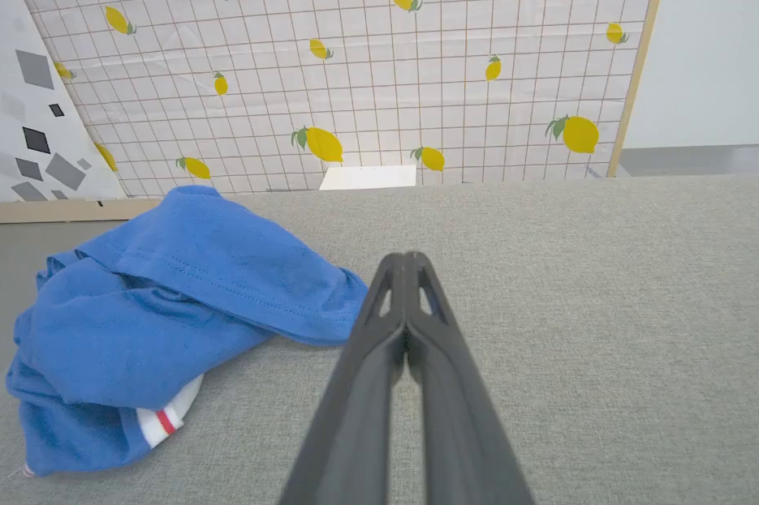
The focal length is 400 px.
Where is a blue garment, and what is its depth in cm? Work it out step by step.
Position in the image: (180, 288)
Opposite edges: (21, 399), (299, 241)
Span in the image = √((299 - 21)² + (399 - 241)²) = 320 px
Real span ≈ 18.0 cm
Distance = focal length · real span / span in the image = 400 · 18.0 / 320 = 22.5 cm
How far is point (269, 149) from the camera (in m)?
0.947
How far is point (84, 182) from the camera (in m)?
1.039
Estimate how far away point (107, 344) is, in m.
0.199
